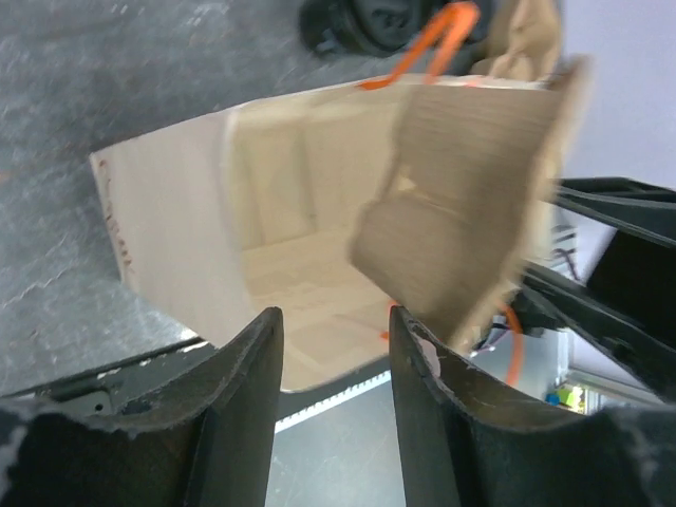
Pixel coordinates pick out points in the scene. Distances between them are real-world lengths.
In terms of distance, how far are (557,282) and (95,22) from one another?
15.14 inches

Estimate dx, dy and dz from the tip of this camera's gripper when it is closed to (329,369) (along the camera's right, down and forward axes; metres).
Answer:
(-0.003, 0.033, 0.054)

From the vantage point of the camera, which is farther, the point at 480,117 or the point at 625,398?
the point at 625,398

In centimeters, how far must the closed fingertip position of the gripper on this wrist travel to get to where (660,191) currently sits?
17.1

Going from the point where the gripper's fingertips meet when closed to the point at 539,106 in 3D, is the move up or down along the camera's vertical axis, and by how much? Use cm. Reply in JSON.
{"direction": "up", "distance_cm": 5.7}

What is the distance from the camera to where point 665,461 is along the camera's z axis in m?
0.031

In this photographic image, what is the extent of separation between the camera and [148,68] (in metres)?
0.388

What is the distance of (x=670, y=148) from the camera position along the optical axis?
70.7cm

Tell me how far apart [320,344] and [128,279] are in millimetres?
229

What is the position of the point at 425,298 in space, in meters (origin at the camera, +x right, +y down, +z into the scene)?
(0.027, 0.014, 0.141)

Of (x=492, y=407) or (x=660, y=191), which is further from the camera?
(x=660, y=191)

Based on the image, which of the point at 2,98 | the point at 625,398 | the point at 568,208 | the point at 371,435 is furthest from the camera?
the point at 625,398

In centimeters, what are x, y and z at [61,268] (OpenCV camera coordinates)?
(-22.2, 1.2, 36.6)

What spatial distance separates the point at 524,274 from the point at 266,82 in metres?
0.344

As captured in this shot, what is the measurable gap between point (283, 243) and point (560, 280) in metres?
0.312

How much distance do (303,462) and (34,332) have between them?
12.67 inches

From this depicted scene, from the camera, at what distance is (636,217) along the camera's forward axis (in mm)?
182

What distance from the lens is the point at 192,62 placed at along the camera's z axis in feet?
1.342

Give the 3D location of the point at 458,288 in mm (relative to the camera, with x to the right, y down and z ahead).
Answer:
(35, 10, 132)

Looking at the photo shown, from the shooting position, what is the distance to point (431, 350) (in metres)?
0.100

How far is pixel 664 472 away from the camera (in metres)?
0.030

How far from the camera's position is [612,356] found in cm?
18.9

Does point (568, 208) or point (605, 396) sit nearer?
point (568, 208)

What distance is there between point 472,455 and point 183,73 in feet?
1.393

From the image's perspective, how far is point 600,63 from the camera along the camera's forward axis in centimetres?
75.8

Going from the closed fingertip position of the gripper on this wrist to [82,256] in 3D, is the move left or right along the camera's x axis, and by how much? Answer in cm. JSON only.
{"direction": "left", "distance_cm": 20.9}

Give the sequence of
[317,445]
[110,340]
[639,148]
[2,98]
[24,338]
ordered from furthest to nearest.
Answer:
[639,148] > [317,445] > [110,340] > [24,338] > [2,98]
